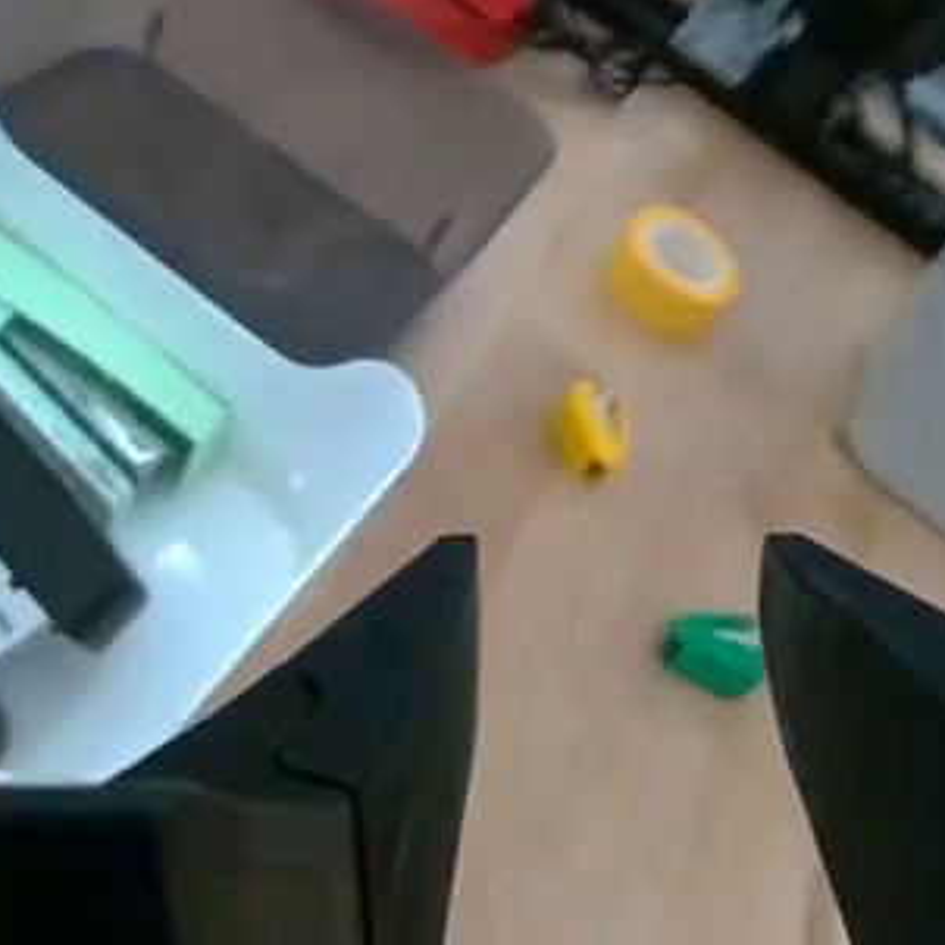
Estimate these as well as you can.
The white bin @ 264,495 is the target. Which way does the yellow tape roll have to move in the image to reach it, right or left? Answer in JSON. -> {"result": "left"}
To reach where the yellow tape roll sits, must the green stapler move closer to the camera or farther from the camera? Answer in JSON. -> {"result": "farther"}
If the gripper fingers can only open to 0.095 m, is the yellow tape roll narrow enough to fit between them? Answer in JSON. -> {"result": true}
Quick one: in the image, is the dark translucent bin @ 295,176 down or up from the white bin @ 264,495? Answer in JSON. -> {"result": "up"}
Which way along the image's horizontal axis does the yellow tape roll need to go to meet the green stapler? Reply with left or right. Answer in JSON. -> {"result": "left"}
From the dark translucent bin @ 295,176, which vertical direction in the image leads to the green stapler? Say up or down. Answer in JSON. -> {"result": "down"}
